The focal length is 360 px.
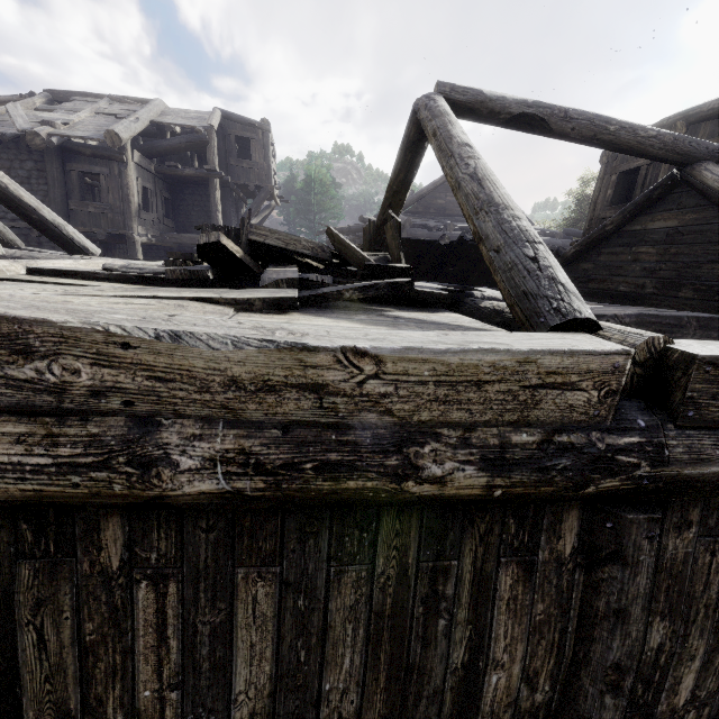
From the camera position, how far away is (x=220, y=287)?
3.83m

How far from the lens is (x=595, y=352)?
5.86 feet

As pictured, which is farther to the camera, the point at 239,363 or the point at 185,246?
the point at 185,246

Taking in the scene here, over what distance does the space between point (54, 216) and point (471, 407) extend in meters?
8.65

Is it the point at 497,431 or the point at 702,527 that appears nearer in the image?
the point at 497,431

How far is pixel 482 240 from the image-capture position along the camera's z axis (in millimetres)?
3135

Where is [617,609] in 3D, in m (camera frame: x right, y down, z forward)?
(1.44, 1.40, 2.01)

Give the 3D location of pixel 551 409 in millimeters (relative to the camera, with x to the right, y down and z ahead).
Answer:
(967, 252, 1815)

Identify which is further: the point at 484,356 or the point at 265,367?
the point at 484,356

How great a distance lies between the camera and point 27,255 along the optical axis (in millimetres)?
5535

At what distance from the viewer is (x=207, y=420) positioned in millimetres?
1593

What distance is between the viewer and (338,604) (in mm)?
1916

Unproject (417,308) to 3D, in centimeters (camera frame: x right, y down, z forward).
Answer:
(63, -56, 394)

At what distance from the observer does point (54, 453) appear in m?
1.45

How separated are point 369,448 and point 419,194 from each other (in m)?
19.9

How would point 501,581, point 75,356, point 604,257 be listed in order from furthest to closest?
point 604,257
point 501,581
point 75,356

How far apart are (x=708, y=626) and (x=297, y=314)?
134 inches

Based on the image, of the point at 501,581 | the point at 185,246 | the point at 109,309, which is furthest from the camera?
the point at 185,246

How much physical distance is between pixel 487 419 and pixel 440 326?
116 cm

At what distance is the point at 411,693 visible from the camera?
6.84 ft

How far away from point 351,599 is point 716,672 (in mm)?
2567

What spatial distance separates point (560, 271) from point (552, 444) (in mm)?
1331

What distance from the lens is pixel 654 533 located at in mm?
1958
